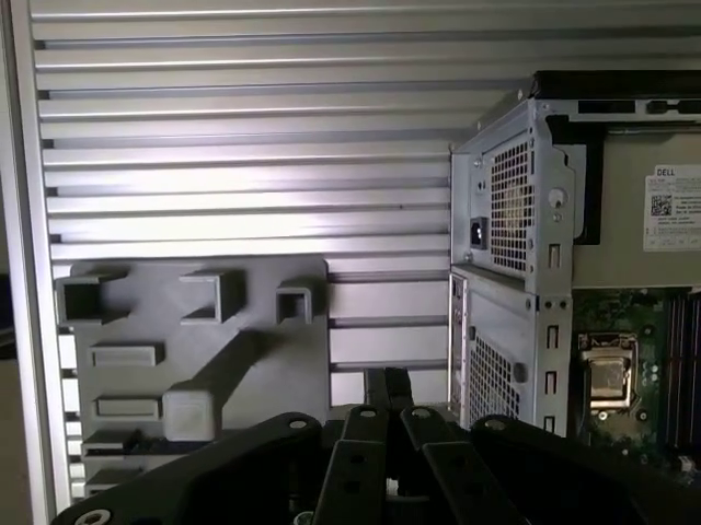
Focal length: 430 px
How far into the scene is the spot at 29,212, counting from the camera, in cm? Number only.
37.3
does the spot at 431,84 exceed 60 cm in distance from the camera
No
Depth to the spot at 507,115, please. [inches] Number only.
9.1
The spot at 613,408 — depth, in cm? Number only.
36.5
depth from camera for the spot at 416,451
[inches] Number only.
3.8
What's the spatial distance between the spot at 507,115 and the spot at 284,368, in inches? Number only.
10.3
